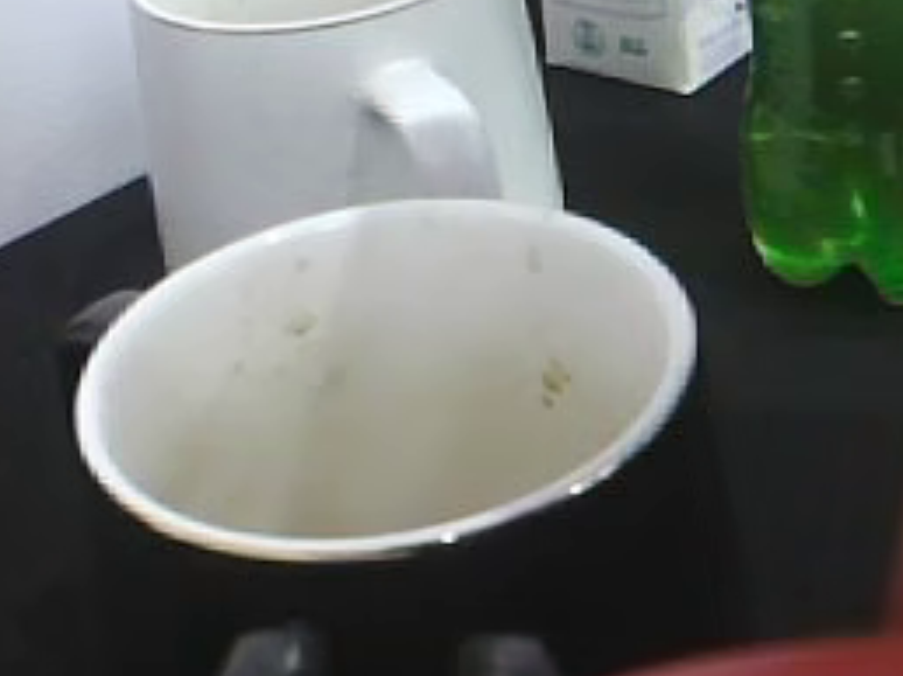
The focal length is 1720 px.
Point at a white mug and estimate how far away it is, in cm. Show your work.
Position in the image: (334, 40)
Edge pixels: (141, 96), (528, 32)
Size in pixels = √((528 - 141)² + (96 - 32)²) = 392 px
Actual size ≈ 8.0 cm
Depth = focal length × actual size / size in pixels = 1720 × 8.0 / 392 = 35.1 cm
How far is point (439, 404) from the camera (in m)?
0.26
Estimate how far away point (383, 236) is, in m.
0.25
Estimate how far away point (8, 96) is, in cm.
43.9
